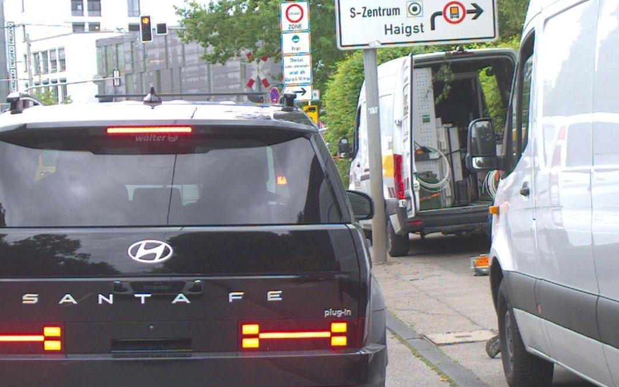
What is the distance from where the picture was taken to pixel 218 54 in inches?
2684

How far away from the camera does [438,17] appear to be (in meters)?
25.1

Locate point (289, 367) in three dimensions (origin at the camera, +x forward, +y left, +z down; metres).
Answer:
(7.48, 0.07, 0.64)

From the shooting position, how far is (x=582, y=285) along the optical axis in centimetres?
978

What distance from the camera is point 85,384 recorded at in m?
7.38

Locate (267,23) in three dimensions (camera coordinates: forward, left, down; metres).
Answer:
(63.65, 1.35, -5.36)

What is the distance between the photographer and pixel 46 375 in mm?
7420

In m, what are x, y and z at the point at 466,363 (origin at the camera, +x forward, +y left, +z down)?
(13.98, -1.08, 1.17)

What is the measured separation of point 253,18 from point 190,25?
731cm

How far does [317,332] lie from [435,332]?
356 inches

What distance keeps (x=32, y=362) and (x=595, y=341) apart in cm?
328

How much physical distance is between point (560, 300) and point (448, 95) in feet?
49.9

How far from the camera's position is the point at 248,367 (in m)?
7.37

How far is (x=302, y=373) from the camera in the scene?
7432 millimetres

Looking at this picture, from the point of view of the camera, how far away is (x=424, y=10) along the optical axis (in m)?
25.2

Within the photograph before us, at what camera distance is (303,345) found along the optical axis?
7474 millimetres
